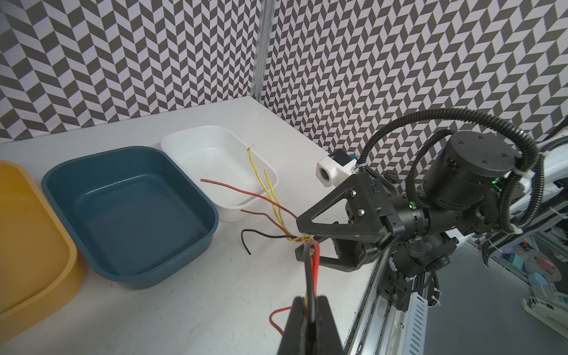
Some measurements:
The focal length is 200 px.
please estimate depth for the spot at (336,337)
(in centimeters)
6.5 centimeters

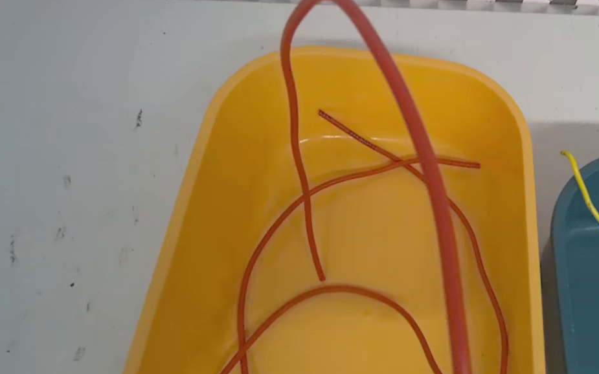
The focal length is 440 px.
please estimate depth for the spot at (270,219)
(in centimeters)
29.9 centimeters

